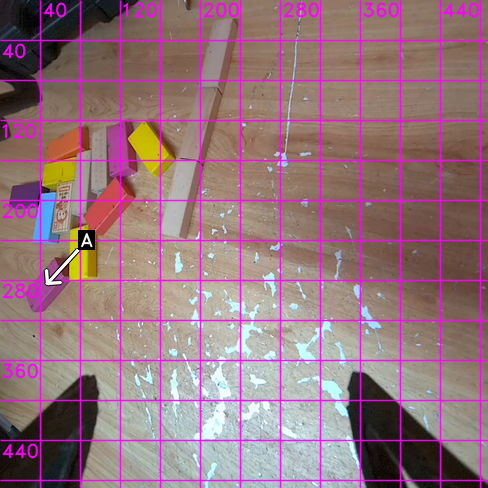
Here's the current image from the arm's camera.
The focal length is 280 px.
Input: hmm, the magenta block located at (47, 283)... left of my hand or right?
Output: left
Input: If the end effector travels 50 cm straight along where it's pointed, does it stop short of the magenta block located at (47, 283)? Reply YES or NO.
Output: NO
